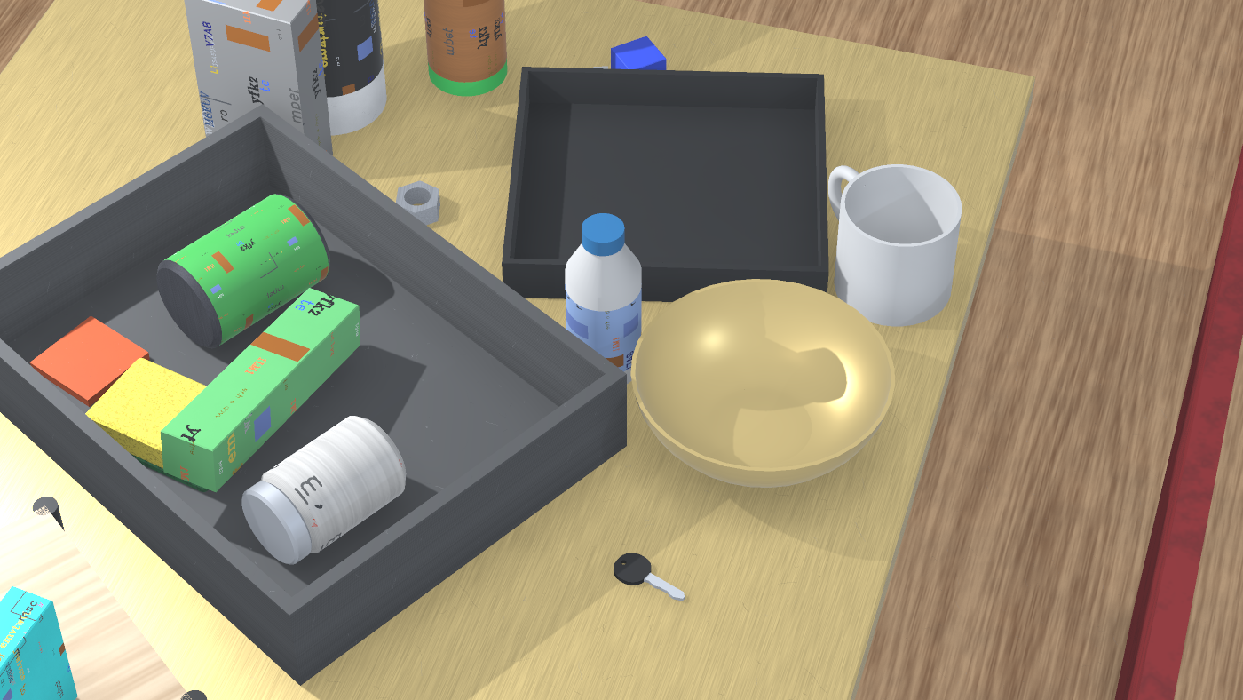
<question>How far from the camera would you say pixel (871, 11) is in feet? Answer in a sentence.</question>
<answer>From where the picture was taken, pixel (871, 11) is about 10.5 ft away.</answer>
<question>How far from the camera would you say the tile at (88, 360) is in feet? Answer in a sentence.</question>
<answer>From where the picture was taken, the tile at (88, 360) is about 6.1 ft away.</answer>
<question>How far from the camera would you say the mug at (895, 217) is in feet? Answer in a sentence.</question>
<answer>From where the picture was taken, the mug at (895, 217) is about 6.3 ft away.</answer>
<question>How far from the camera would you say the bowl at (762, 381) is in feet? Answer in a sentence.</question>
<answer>From where the picture was taken, the bowl at (762, 381) is about 6.0 ft away.</answer>
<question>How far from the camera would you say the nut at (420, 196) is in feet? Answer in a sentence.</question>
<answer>From where the picture was taken, the nut at (420, 196) is about 6.5 ft away.</answer>
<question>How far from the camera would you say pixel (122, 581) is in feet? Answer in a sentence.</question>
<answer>From where the picture was taken, pixel (122, 581) is about 5.6 ft away.</answer>
